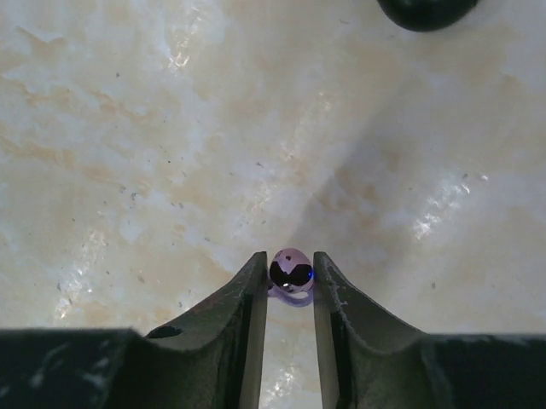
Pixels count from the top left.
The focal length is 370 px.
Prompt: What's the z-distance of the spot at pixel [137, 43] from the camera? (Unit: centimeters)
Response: About 17.8 centimeters.

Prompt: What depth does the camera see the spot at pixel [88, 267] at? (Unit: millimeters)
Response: About 228 millimeters.

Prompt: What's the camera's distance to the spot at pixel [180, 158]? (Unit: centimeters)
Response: About 18.9 centimeters.

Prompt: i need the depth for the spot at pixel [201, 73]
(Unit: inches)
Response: About 6.8 inches.

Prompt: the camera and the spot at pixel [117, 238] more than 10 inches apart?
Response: No.

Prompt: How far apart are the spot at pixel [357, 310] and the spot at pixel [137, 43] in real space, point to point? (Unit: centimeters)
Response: About 16.0 centimeters.

